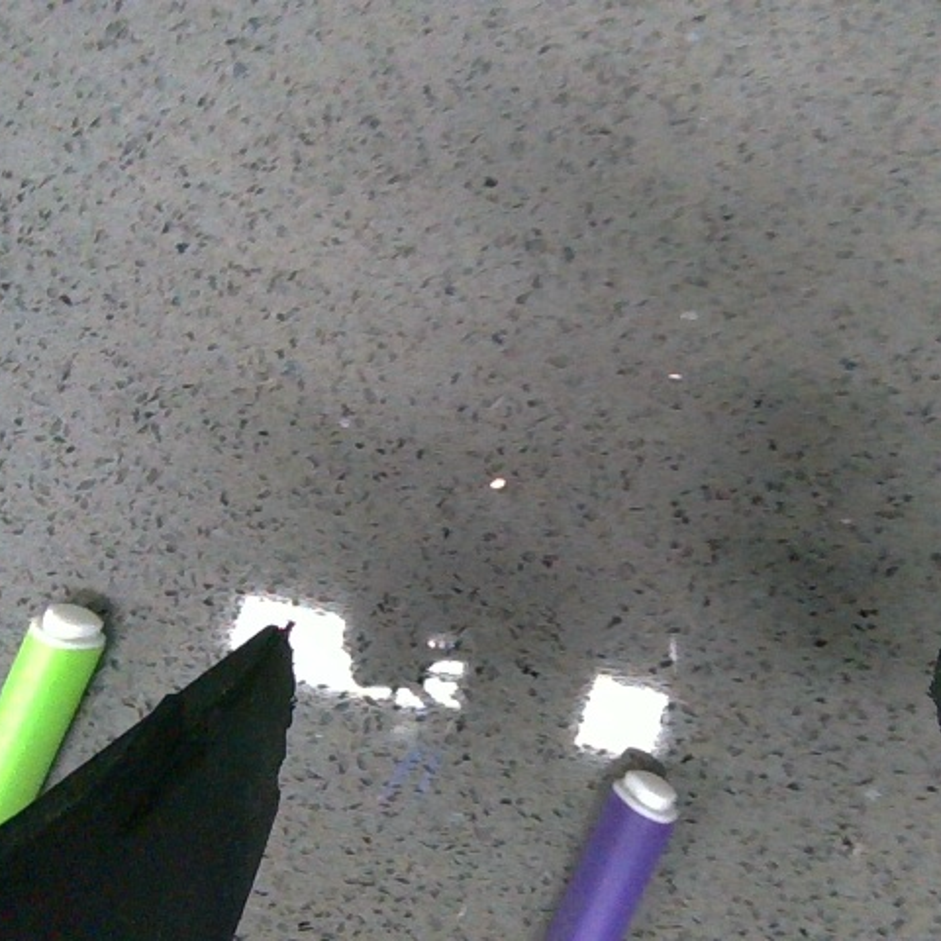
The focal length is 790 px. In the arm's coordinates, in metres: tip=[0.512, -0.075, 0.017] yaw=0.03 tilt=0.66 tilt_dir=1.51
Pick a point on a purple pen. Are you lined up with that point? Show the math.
Purple pen: pixel (620, 857)
Where the gripper would land if lowered straight down: (543, 621)
Error right in the image ~ 0.017 m
Error up in the image ~ -0.049 m
Image right, in the arm's axes = (cos(yaw), sin(yaw)) = (cos(0.03), sin(0.03)) = (1.000, 0.030)
Image up, in the arm's axes = (-sin(yaw), cos(yaw)) = (-0.030, 1.000)
Move = error right * image right + error up * image up = 0.017 * (1.000, 0.030) + (-0.049) * (-0.030, 1.000) = (0.018, -0.048) m
Goal = tip + move = (0.512, -0.075) + (0.018, -0.048) = (0.530, -0.123) m
Distance to move = sqrt(0.018**2 + (-0.048)**2) = 0.051 m
Lined up (within 0.02 m)? 0.051 >= 0.02, so no
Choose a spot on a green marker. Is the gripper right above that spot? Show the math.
Green marker: pixel (57, 657)
Where the gripper would land if lowered straight down: (543, 621)
Error right in the image ~ -0.101 m
Error up in the image ~ -0.010 m
Image right, in the arm's axes = (cos(yaw), sin(yaw)) = (cos(0.03), sin(0.03)) = (1.000, 0.030)
Image up, in the arm's axes = (-sin(yaw), cos(yaw)) = (-0.030, 1.000)
Move = error right * image right + error up * image up = -0.101 * (1.000, 0.030) + (-0.010) * (-0.030, 1.000) = (-0.101, -0.013) m
Goal = tip + move = (0.512, -0.075) + (-0.101, -0.013) = (0.411, -0.088) m
Distance to move = sqrt((-0.101)**2 + (-0.013)**2) = 0.102 m
Lined up (within 0.02 m)? 0.102 >= 0.02, so no
